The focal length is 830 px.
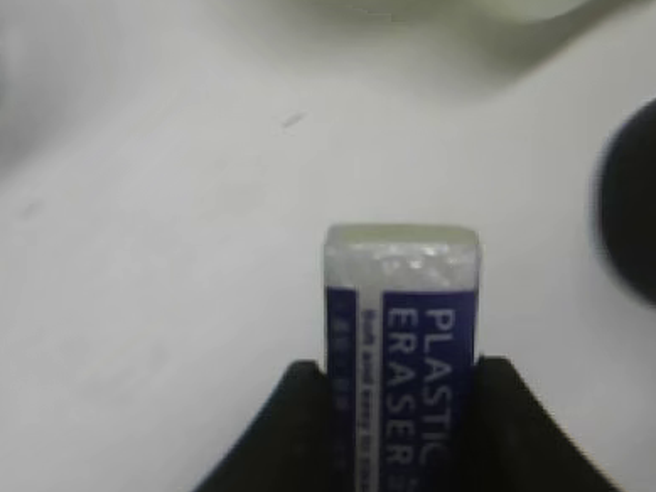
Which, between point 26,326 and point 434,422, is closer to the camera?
point 434,422

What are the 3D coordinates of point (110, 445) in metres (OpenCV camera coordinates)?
(-0.061, 0.057, 0.242)

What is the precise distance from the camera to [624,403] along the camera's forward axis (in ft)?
0.871

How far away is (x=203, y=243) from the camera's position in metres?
0.247

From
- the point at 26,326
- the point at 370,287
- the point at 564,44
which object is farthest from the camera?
the point at 564,44

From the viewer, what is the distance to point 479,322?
0.851 feet

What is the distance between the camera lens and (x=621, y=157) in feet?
0.828

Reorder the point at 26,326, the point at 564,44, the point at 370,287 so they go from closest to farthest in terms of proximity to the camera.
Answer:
1. the point at 370,287
2. the point at 26,326
3. the point at 564,44

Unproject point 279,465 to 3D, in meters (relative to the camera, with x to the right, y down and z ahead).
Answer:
(-0.005, 0.023, 0.089)

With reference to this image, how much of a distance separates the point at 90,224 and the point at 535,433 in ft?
0.580

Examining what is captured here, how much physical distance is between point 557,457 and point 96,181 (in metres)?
0.184

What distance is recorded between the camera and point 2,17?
0.240 meters

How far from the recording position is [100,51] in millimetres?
244

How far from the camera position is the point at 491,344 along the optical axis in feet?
0.852

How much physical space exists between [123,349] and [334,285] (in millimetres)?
152

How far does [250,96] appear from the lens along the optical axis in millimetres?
250

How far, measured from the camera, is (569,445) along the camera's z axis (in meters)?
0.092

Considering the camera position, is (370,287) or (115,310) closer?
(370,287)

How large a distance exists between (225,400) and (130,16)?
114 mm

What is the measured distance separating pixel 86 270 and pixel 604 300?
0.161 metres

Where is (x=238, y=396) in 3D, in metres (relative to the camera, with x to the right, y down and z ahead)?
(-0.026, 0.045, 0.248)

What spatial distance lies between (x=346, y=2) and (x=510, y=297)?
0.105 m
